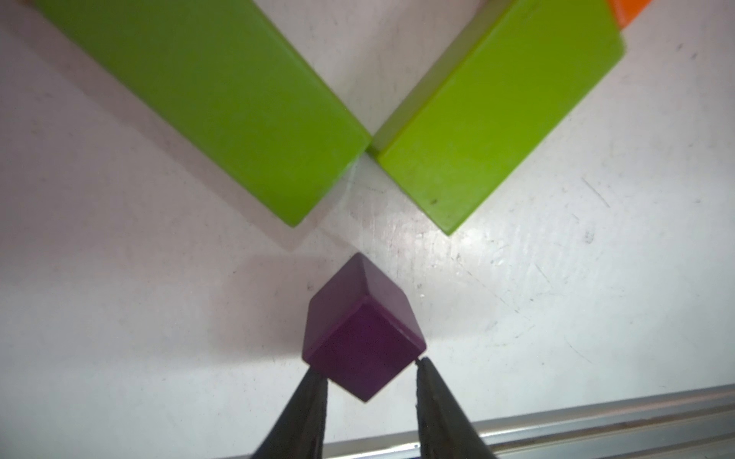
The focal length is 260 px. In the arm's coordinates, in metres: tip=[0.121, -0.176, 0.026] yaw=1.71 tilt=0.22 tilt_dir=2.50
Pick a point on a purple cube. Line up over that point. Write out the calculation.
Purple cube: at (362, 329)
Where the gripper would land: (368, 370)
Error right in the picture ≈ -0.004 m
Error up in the picture ≈ 0.025 m
Picture right, in the arm's axes = (cos(yaw), sin(yaw)) = (cos(1.71), sin(1.71)) = (-0.139, 0.990)
Picture up, in the arm's axes = (-sin(yaw), cos(yaw)) = (-0.990, -0.139)
Move = error right × picture right + error up × picture up = -0.004 × (-0.139, 0.990) + 0.025 × (-0.990, -0.139) = (-0.024, -0.007) m
New position = tip + move = (0.121, -0.176) + (-0.024, -0.007) = (0.097, -0.183) m
Distance to move = √((-0.024)² + (-0.007)²) = 0.025 m
Lined up to begin with (within 0.02 m)? 0.025 ≥ 0.02, so no
